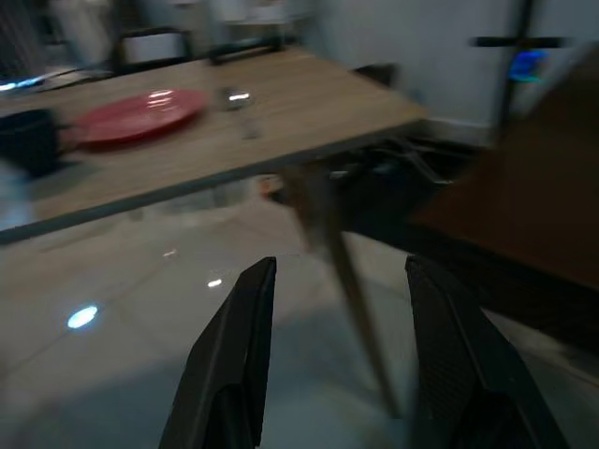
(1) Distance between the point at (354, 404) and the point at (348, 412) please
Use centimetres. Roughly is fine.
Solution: approx. 2 centimetres
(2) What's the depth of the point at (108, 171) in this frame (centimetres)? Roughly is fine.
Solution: approx. 47 centimetres
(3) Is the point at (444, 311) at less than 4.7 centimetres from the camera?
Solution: no
